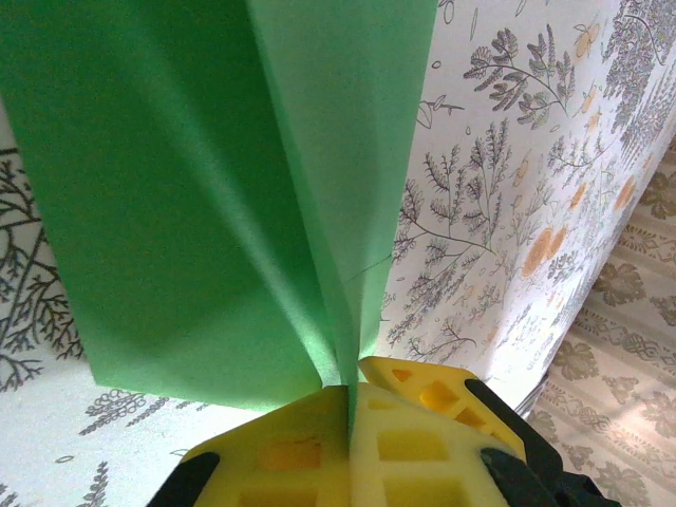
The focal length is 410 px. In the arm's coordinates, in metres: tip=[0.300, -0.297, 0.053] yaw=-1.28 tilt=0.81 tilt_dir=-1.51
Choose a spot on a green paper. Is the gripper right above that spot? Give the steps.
Green paper: at (202, 202)
Spot straight below the gripper: (264, 334)
Offset right in the image ≈ -0.008 m
Offset up in the image ≈ 0.043 m
Image right, in the arm's axes = (cos(yaw), sin(yaw)) = (cos(-1.28), sin(-1.28)) = (0.287, -0.958)
Image up, in the arm's axes = (-sin(yaw), cos(yaw)) = (0.958, 0.287)
Move = offset right · image right + offset up · image up = -0.008 · (0.287, -0.958) + 0.043 · (0.958, 0.287) = (0.039, 0.020) m
Goal = tip + move = (0.300, -0.297) + (0.039, 0.020) = (0.339, -0.277) m
Distance to move = √(0.039² + 0.020²) = 0.044 m
Lined up (within 0.02 m)? 0.044 ≥ 0.02, so no
